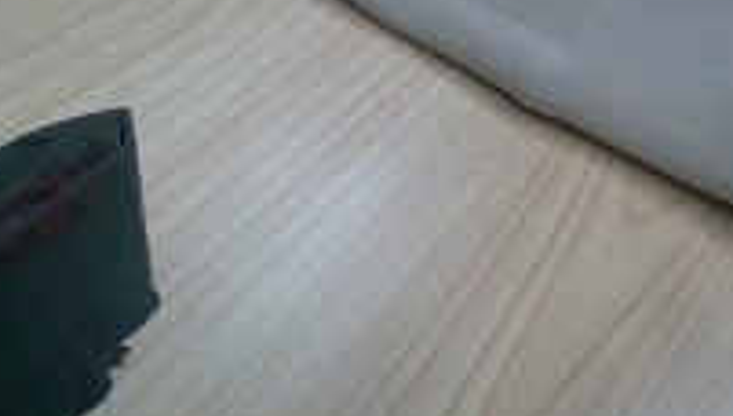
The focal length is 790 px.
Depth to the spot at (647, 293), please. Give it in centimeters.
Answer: 14.9
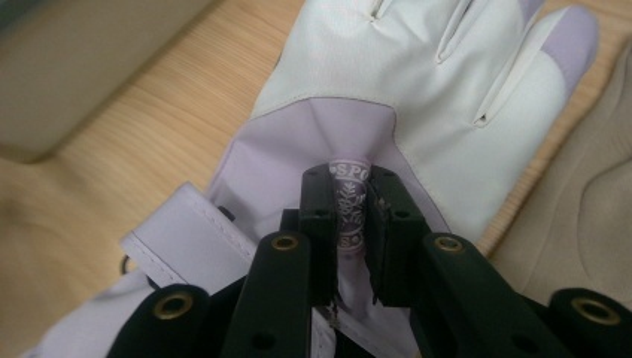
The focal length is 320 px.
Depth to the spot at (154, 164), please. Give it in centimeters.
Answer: 21.4
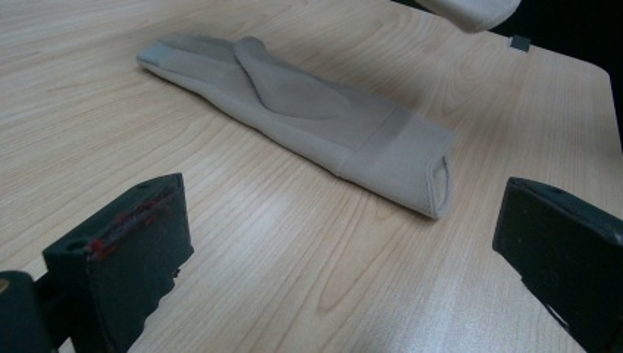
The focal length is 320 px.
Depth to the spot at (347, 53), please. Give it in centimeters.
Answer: 30.6
